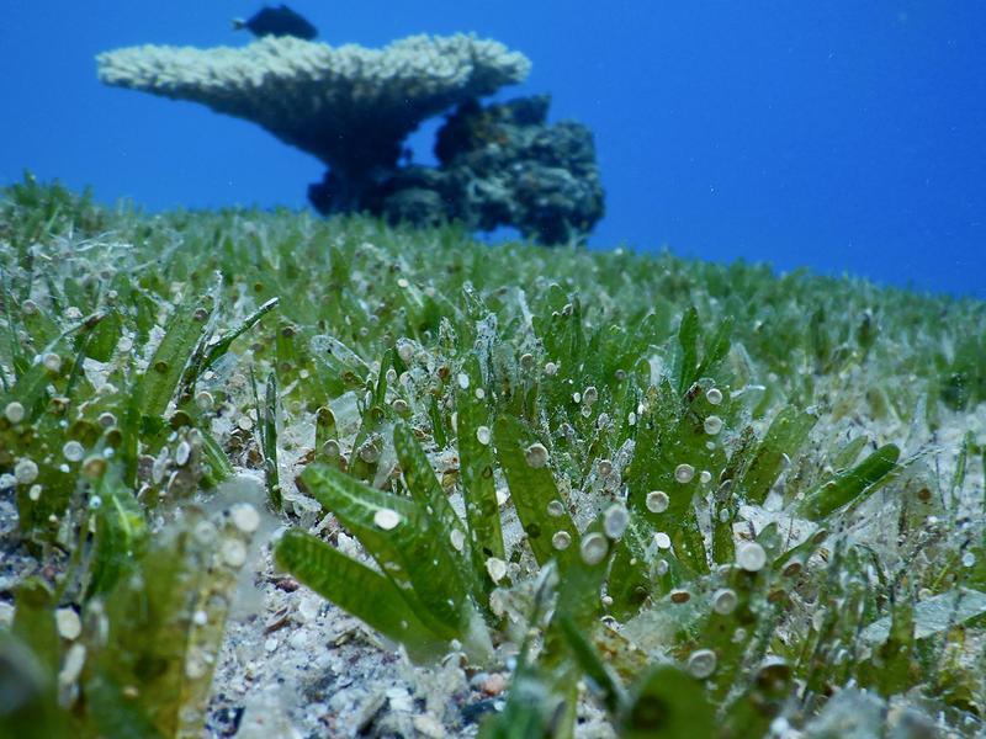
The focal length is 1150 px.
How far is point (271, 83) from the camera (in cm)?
151.0
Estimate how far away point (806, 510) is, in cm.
61.5
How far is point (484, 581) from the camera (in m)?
0.591
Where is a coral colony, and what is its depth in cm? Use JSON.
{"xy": [380, 120], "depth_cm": 160.1}
